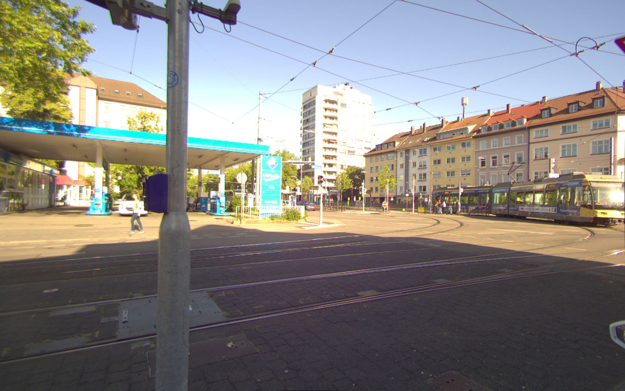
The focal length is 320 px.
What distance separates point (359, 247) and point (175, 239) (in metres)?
6.22

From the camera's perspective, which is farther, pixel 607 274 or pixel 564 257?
pixel 564 257

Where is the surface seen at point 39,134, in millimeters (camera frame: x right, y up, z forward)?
(-16111, 3596, 18777)

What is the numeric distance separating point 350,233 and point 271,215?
7.32 meters

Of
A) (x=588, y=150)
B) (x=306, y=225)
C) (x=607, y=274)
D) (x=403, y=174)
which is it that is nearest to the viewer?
(x=607, y=274)

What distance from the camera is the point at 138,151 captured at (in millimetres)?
25490

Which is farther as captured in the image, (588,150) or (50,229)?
(588,150)

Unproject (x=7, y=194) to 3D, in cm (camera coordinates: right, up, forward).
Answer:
(-1877, 19, 1959)

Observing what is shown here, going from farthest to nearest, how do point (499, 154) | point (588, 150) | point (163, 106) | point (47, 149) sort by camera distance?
point (499, 154) → point (588, 150) → point (47, 149) → point (163, 106)

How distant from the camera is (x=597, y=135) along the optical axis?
153ft

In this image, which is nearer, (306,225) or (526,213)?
(306,225)

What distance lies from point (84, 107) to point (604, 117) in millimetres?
76627

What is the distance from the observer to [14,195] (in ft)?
68.5

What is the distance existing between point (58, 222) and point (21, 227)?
2.01 metres

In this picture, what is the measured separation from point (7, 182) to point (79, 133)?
10.1m

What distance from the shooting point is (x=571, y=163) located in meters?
49.3

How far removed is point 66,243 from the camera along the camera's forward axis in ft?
31.8

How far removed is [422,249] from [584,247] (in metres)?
5.33

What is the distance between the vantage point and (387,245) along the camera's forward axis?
9331 mm

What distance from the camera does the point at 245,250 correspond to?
829 centimetres

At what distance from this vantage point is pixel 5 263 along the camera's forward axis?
6239mm

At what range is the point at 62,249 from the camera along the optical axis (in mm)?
8258

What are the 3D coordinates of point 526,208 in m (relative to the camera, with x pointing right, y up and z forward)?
(21.14, -0.98, 32.08)
